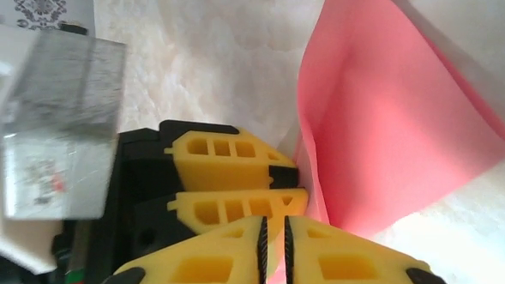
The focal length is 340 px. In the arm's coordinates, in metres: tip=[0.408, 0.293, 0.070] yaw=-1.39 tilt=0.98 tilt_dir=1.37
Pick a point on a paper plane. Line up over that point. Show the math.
Paper plane: pixel (394, 128)
Where the gripper would land: (396, 186)
Offset right in the image: about -0.001 m
Offset up in the image: about 0.023 m
Image right, in the arm's axes = (cos(yaw), sin(yaw)) = (cos(-1.39), sin(-1.39)) = (0.180, -0.984)
Image up, in the arm's axes = (-sin(yaw), cos(yaw)) = (0.984, 0.180)
Move = offset right * image right + offset up * image up = -0.001 * (0.180, -0.984) + 0.023 * (0.984, 0.180) = (0.022, 0.005) m
Target = tip + move = (0.408, 0.293) + (0.022, 0.005) = (0.430, 0.298) m
Length of the move = sqrt(0.022^2 + 0.005^2) = 0.023 m
Lined up to begin with (within 0.02 m)? 0.023 >= 0.02, so no
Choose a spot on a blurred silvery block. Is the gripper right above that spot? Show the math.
Blurred silvery block: pixel (60, 118)
Where the gripper would land: (396, 186)
Offset right in the image: about -0.024 m
Offset up in the image: about 0.034 m
Image right, in the arm's axes = (cos(yaw), sin(yaw)) = (cos(-1.39), sin(-1.39)) = (0.180, -0.984)
Image up, in the arm's axes = (-sin(yaw), cos(yaw)) = (0.984, 0.180)
Move = offset right * image right + offset up * image up = -0.024 * (0.180, -0.984) + 0.034 * (0.984, 0.180) = (0.029, 0.030) m
Target = tip + move = (0.408, 0.293) + (0.029, 0.030) = (0.437, 0.323) m
Length of the move = sqrt(0.029^2 + 0.030^2) = 0.042 m
Lined up (within 0.02 m)? 0.042 >= 0.02, so no
